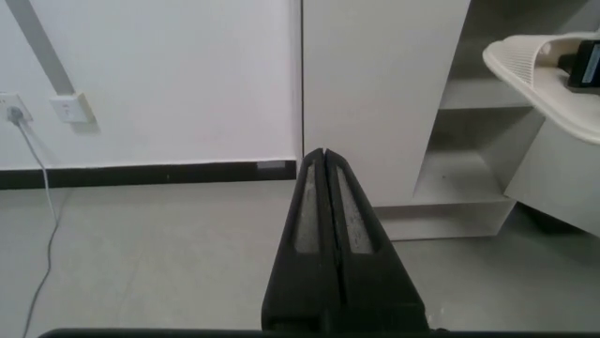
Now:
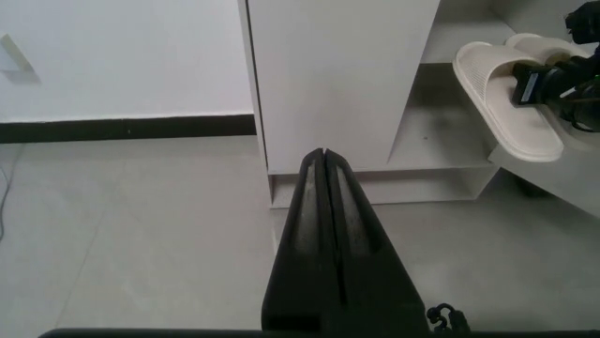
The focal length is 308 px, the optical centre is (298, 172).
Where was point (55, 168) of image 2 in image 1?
[100, 209]
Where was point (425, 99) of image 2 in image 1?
[442, 144]
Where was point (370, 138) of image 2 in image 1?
[398, 174]
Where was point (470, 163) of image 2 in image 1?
[488, 198]
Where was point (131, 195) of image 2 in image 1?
[171, 234]
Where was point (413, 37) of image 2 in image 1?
[434, 86]
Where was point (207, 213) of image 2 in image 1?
[243, 250]
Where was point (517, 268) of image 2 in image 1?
[547, 300]
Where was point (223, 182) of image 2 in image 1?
[256, 222]
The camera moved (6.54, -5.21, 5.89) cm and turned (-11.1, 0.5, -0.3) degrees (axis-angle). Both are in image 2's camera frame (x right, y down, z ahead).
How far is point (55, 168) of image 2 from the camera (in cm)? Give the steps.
Same point in image 1: (100, 209)
Lens distortion: small
Corrected for the turn = (100, 209) rotated by (11.1, -0.5, 0.3) degrees = (97, 148)
Disparity in x = 97 - 55 = 42 px
Pixels from centre = 97 - 298 = -201 px
Depth = (focal length * move right - pixels from centre * move ahead) / disparity = (308 * 6.54 - (-201) * 5.89) / 42 = (2014.32 - (-1183.89)) / 42 = 3198.21 / 42 = 76.1 cm
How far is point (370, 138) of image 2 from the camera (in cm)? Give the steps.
Same point in image 1: (398, 174)
Lens distortion: small
Corrected for the turn = (398, 174) rotated by (11.1, -0.5, 0.3) degrees = (397, 114)
Disparity in x = 397 - 370 = 27 px
Pixels from centre = 397 - 298 = 99 px
Depth = (focal length * move right - pixels from centre * move ahead) / disparity = (308 * 6.54 - 99 * 5.89) / 27 = (2014.32 - 583.11) / 27 = 1431.21 / 27 = 53.0 cm
